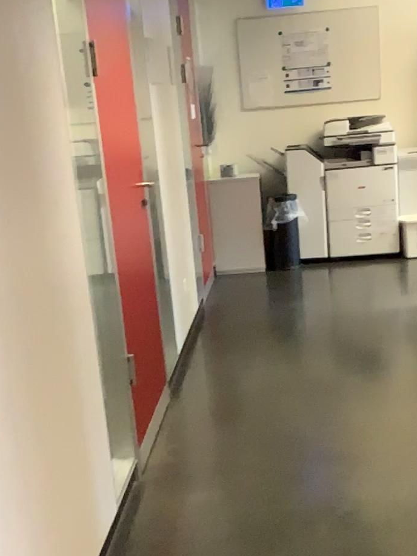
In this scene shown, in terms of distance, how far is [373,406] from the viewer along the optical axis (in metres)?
4.31

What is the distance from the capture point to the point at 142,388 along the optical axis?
3.92 m

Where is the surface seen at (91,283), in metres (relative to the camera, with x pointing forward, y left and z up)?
(3.53, 0.42, -0.02)

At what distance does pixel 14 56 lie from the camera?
8.20ft

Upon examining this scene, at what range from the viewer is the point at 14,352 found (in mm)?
2297

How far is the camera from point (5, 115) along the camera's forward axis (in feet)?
7.78

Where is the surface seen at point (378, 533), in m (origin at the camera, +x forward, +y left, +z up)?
(3.05, -0.55, -0.83)

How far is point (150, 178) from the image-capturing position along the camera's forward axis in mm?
4499

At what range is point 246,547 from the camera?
306cm

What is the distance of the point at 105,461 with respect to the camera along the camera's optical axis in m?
3.21

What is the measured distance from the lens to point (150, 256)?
4.30m
